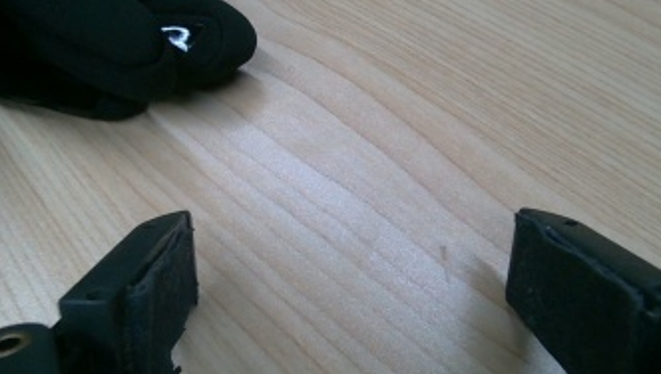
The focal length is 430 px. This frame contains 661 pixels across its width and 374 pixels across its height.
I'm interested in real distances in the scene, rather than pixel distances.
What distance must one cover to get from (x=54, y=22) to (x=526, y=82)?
0.450 feet

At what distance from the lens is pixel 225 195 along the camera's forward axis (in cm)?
11.6

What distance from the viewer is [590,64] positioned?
148 mm

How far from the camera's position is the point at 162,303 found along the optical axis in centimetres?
6.8

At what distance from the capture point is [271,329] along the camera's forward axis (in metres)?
0.099

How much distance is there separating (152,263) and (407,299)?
61mm

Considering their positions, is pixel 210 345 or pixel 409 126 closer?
pixel 210 345

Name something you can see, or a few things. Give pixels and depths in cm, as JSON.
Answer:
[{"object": "gloves", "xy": [70, 26], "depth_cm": 10.8}]

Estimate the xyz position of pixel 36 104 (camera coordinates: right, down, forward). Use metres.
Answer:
(-0.085, -0.024, 0.123)

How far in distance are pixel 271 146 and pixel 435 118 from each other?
5.0 cm

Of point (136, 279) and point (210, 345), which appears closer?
point (136, 279)

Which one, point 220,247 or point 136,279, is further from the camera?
point 220,247

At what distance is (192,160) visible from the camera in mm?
122

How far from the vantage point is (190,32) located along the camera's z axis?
12.4cm

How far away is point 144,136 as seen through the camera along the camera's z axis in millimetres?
126

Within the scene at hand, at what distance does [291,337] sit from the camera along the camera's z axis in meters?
0.098

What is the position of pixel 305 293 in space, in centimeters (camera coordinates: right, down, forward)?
(-0.6, 2.6, 10.3)

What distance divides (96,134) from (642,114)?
165 millimetres
